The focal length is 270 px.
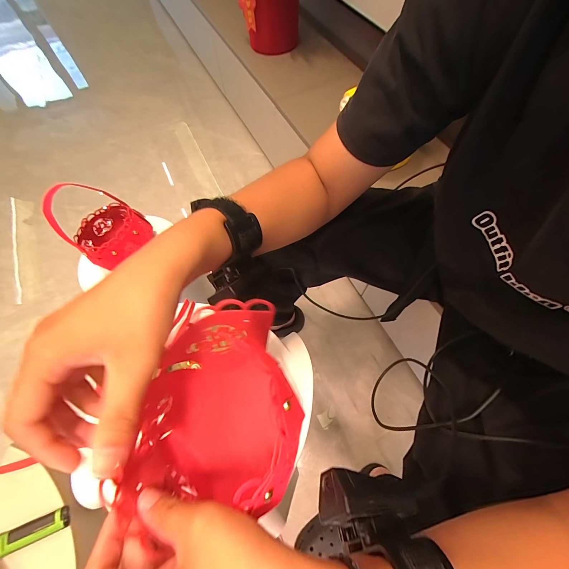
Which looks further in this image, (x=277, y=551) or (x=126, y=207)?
(x=126, y=207)

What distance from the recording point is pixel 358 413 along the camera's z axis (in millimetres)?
707

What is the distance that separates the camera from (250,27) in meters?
0.819

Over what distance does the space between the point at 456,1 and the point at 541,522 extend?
1.132 feet

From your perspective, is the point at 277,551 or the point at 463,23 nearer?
the point at 277,551

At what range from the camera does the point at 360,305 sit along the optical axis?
84.2 centimetres

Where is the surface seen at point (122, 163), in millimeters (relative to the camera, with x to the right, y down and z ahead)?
(-649, -484, 1090)

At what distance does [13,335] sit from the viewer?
2.651 ft

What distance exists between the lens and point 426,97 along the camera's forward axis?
20.7 centimetres

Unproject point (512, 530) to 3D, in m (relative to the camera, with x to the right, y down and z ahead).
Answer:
(0.151, 0.163, 0.180)

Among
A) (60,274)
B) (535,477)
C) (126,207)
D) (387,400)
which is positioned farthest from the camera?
(60,274)

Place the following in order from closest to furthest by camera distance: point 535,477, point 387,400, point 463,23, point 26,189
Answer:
point 463,23
point 535,477
point 387,400
point 26,189

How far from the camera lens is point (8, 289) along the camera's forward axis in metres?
0.881

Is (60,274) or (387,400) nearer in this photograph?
(387,400)

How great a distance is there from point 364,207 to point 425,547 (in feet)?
1.137

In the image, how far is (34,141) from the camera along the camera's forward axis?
1203 mm

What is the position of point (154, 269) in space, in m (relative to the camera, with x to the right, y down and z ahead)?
(-0.082, -0.010, 0.171)

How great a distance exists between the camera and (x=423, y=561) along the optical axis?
0.150 metres

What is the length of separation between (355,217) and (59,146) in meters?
1.420

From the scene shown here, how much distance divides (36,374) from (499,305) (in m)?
0.363

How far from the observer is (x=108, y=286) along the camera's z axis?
0.533 feet

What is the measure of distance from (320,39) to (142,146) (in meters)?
0.807

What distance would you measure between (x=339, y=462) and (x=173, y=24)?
221.6 centimetres
